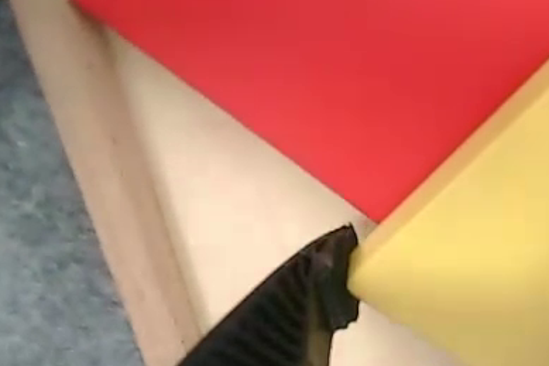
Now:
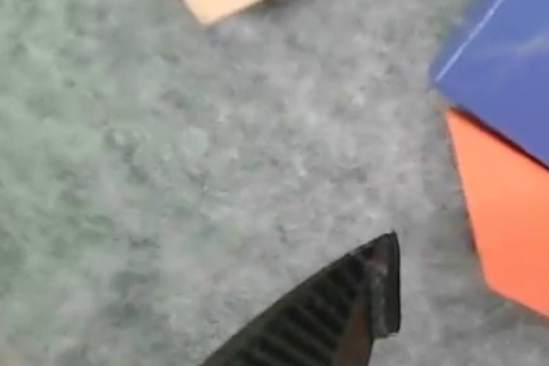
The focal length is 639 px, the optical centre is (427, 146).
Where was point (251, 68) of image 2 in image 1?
out of view
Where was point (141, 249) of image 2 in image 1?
out of view
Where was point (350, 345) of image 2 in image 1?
on the gripper
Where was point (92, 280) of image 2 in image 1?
out of view
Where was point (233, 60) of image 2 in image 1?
out of view
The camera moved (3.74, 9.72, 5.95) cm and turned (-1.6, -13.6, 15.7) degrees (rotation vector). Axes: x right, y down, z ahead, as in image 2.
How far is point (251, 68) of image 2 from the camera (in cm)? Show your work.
In image 1: out of view, so can't triangulate
Depth by eye ≈ 11.3 cm
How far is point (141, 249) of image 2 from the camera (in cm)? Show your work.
In image 1: out of view, so can't triangulate
Depth by eye ≈ 13.2 cm
